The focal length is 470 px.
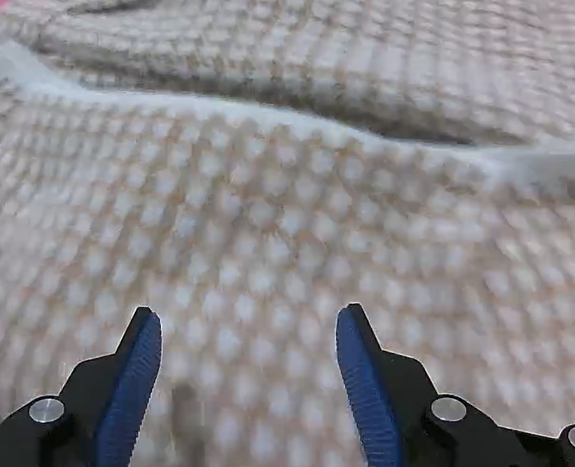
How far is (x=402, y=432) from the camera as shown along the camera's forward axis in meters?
0.078

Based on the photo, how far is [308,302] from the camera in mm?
153

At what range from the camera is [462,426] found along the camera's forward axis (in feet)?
0.249

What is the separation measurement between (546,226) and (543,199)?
0.012 meters

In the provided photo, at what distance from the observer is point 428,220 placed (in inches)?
6.47

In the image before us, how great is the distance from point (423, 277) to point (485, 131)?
0.065m

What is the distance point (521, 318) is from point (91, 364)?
0.426 ft

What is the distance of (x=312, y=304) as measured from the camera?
152 millimetres

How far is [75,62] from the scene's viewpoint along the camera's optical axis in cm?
21.4

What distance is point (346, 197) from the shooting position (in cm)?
16.7

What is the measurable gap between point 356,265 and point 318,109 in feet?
0.224

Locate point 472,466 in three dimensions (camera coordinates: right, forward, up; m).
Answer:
(0.031, 0.067, -0.038)

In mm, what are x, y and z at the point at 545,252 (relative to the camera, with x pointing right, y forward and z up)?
(94, 153, -8)

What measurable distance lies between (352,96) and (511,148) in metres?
0.067

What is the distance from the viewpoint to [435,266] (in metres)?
0.156

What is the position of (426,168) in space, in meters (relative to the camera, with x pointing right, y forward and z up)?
(0.052, 0.168, 0.023)

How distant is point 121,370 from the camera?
0.091m
